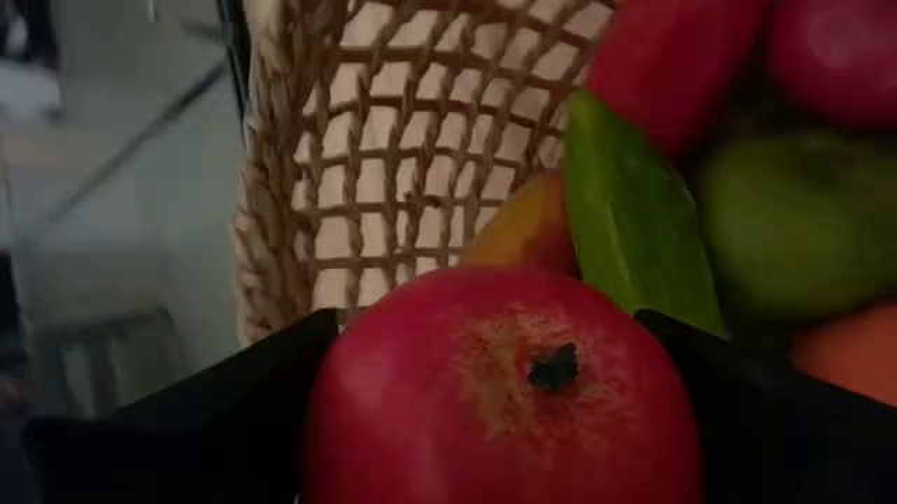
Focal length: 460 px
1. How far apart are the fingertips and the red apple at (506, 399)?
About 42 mm.
